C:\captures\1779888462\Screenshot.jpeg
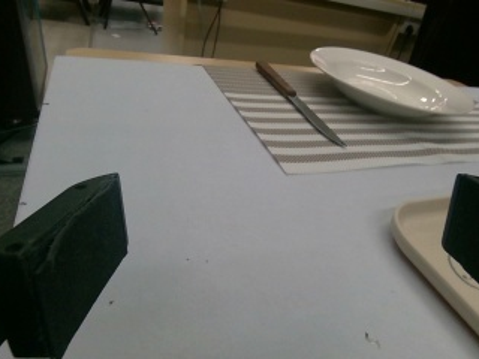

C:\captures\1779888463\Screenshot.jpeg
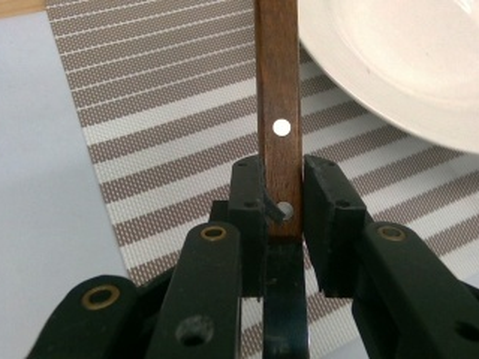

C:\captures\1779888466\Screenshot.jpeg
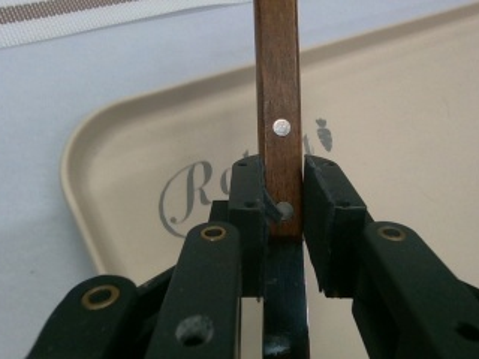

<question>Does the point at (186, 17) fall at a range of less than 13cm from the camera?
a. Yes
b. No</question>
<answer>b</answer>
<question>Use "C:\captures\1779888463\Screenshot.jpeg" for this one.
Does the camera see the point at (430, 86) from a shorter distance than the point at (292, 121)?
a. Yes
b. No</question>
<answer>b</answer>
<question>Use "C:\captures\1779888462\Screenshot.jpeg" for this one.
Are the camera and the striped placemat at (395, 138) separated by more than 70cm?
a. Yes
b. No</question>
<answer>b</answer>
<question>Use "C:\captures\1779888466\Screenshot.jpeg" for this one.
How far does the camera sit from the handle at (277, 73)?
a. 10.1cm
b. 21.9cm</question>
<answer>a</answer>
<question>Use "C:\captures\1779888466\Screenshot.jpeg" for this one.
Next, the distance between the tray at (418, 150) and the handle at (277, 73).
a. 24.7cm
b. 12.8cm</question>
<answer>b</answer>
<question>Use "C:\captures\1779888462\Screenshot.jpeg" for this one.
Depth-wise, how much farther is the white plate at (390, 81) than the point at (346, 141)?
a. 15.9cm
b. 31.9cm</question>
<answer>a</answer>
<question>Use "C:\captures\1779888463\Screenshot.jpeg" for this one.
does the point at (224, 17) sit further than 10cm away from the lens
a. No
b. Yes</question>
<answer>b</answer>
